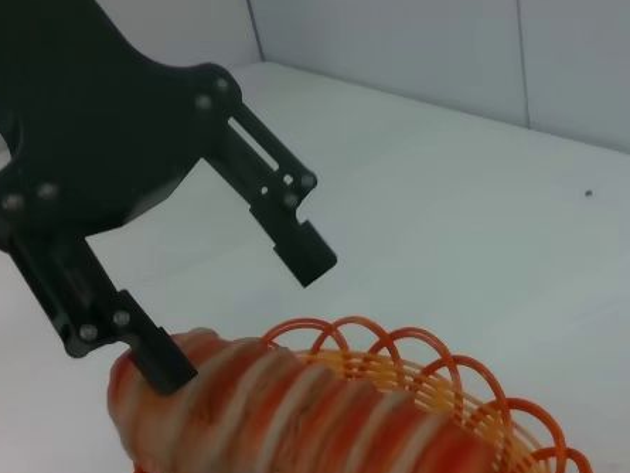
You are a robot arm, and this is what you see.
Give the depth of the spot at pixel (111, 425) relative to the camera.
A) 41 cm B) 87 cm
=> A) 41 cm
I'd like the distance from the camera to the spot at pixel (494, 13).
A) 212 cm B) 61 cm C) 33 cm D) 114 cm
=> B) 61 cm
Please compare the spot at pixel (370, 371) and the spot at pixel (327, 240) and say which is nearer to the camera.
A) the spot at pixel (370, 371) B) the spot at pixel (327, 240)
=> A) the spot at pixel (370, 371)
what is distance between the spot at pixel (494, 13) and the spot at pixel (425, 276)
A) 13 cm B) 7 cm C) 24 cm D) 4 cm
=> C) 24 cm
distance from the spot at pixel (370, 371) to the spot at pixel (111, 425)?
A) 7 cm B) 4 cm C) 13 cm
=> C) 13 cm
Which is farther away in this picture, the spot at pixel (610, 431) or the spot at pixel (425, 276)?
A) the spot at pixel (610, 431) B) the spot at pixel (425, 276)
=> B) the spot at pixel (425, 276)
